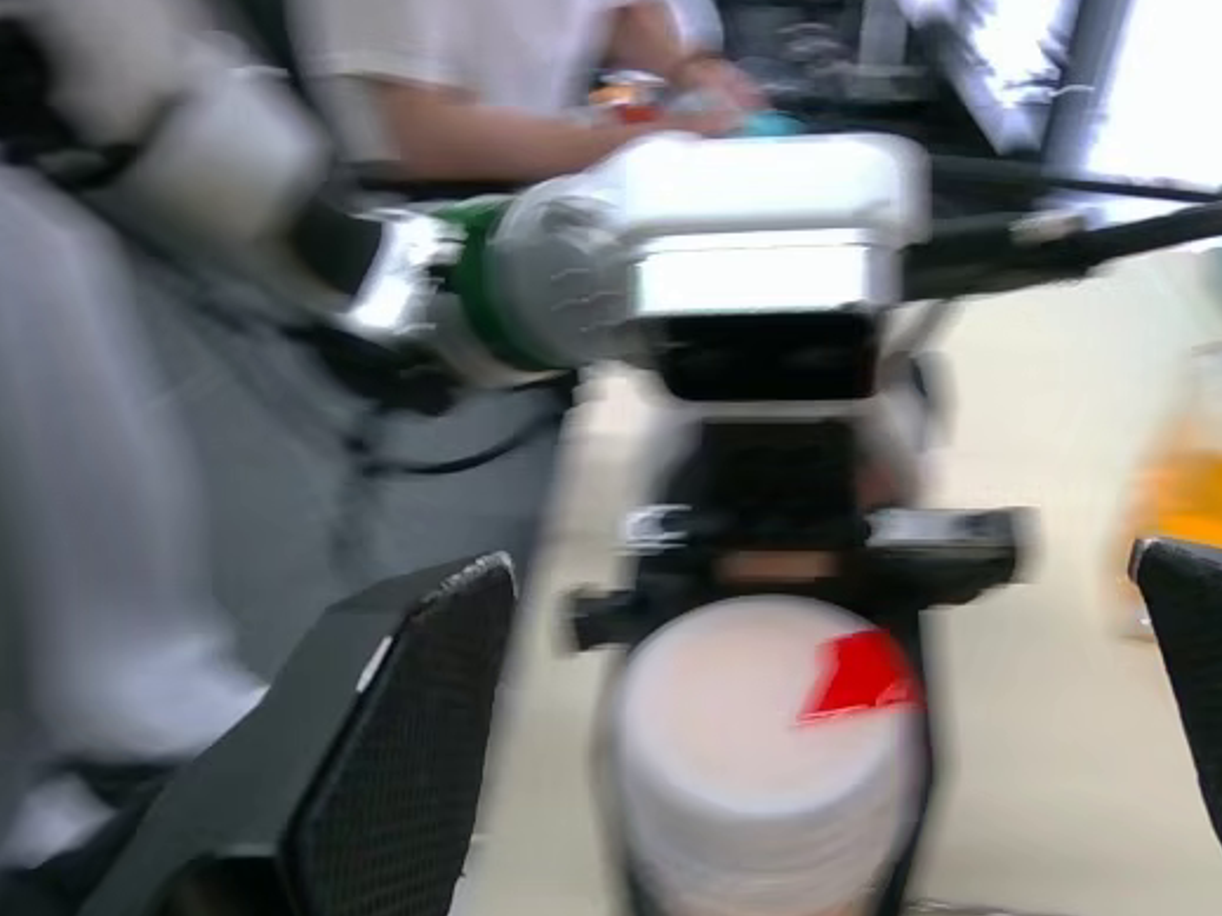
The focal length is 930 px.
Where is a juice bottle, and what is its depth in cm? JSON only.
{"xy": [768, 815], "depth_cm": 11.4}
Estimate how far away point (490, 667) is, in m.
0.095
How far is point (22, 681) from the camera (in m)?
0.862
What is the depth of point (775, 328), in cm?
14.4
